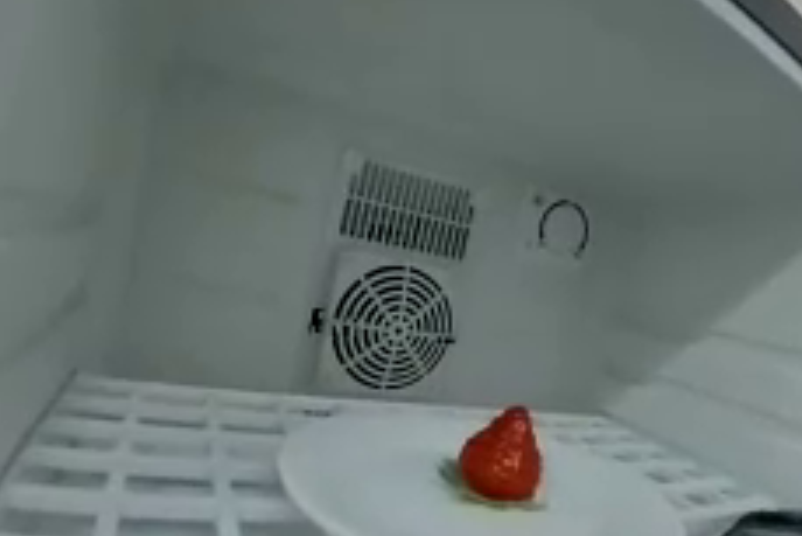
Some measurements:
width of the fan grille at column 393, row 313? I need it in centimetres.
8

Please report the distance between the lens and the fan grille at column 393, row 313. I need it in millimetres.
318

